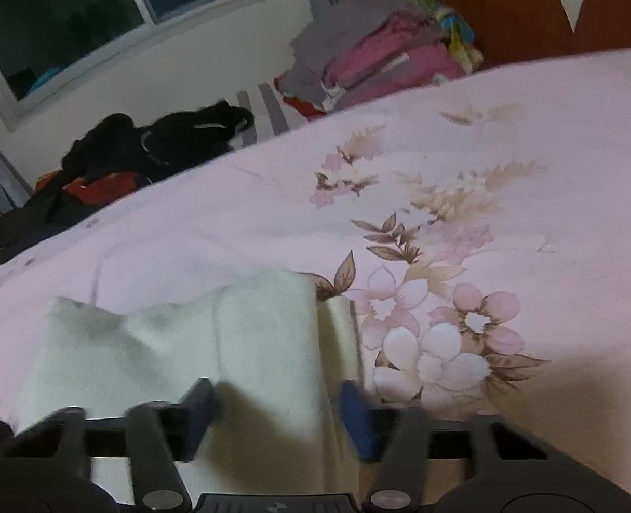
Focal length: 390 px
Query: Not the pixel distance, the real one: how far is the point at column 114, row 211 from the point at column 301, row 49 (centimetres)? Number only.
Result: 125.5
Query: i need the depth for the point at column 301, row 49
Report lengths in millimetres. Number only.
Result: 1394
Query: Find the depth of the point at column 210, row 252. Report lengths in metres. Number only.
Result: 0.305
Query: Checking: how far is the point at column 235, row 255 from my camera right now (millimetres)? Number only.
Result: 295
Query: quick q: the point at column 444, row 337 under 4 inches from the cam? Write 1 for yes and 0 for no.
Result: 0
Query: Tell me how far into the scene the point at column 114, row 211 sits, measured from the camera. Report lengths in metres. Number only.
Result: 0.428
